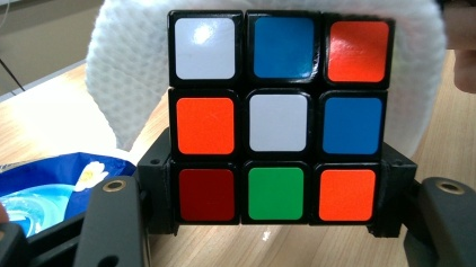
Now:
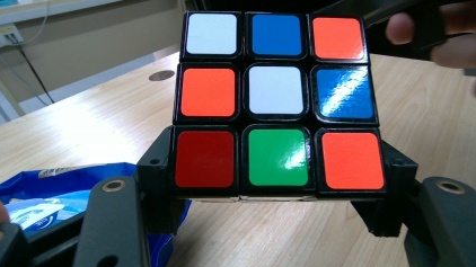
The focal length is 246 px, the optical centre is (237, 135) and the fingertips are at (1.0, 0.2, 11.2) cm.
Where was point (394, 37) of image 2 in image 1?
out of view
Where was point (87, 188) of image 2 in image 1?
[39, 184]
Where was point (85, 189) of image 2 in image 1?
[37, 185]
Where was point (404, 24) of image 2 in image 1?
out of view
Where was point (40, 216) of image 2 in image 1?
out of view
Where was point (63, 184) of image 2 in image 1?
[13, 181]
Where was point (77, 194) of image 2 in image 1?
[27, 191]
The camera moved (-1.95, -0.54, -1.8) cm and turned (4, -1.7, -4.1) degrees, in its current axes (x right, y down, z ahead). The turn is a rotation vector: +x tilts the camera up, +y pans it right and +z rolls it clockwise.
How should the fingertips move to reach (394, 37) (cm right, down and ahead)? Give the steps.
Match in image 1: out of view, so can't triangulate
Depth by eye: about 16.5 cm
Right of the camera = (x - centre x) * depth / focal length = (394 - 237) * 16.5 / 246 = 10.5 cm
Down from the camera = (y - centre y) * depth / focal length = (37 - 135) * 16.5 / 246 = -6.6 cm
From the fingertips = (right, down, depth) - fingertips = (10.5, -6.6, 16.5) - (1.0, 0.2, 11.2) = (9.5, -6.8, 5.3) cm
Between the fingers? no
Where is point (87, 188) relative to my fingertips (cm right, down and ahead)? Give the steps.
Match in image 1: (39, 184)
Lens distortion: small
Corrected for the turn = (39, 184) rotated by (-4, 1.7, 4.1) degrees = (45, 187)
Shift in x = 45 - 87 = -42 px
Pixels from centre = 45 - 237 = -192 px
Depth = (focal length * move right - pixels from centre * move ahead) / shift = (246 * (-1.95) - (-192) * (-1.8)) / (-42) = (-479.7 - 345.6) / (-42) = -825.3 / (-42) = 19.6 cm
Right of the camera: about -12.1 cm
Down from the camera: about 4.3 cm
From the fingertips = (right, down, depth) - fingertips = (-12.1, 4.3, 19.6) - (1.0, 0.2, 11.2) = (-13.1, 4.1, 8.4) cm
Between the fingers? no
